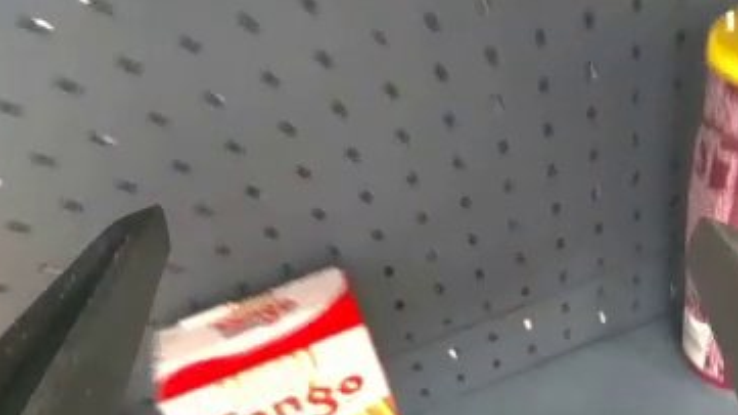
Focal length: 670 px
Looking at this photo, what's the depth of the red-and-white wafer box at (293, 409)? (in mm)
Somewhere near 319 mm.
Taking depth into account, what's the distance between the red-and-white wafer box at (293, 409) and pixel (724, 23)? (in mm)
About 267 mm apart.
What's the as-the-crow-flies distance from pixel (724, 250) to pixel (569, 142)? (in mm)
About 251 mm, straight-line.
